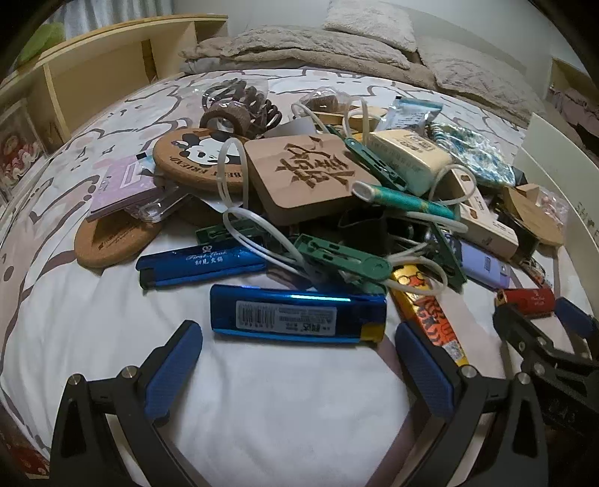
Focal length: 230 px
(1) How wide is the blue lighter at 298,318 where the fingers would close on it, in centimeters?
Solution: 2.2 cm
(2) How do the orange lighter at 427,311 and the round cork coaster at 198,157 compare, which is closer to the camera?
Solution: the orange lighter
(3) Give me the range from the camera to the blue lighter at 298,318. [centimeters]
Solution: 9.7 cm
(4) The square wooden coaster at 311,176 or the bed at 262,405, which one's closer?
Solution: the bed
